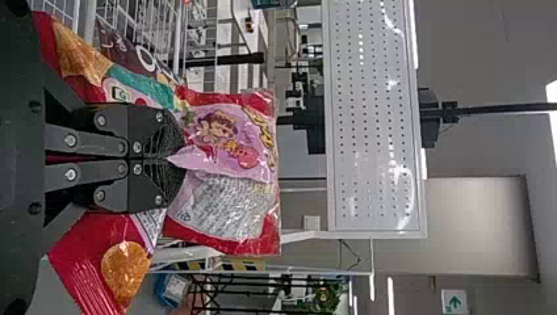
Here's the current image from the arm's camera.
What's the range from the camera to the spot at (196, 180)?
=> 19.1cm
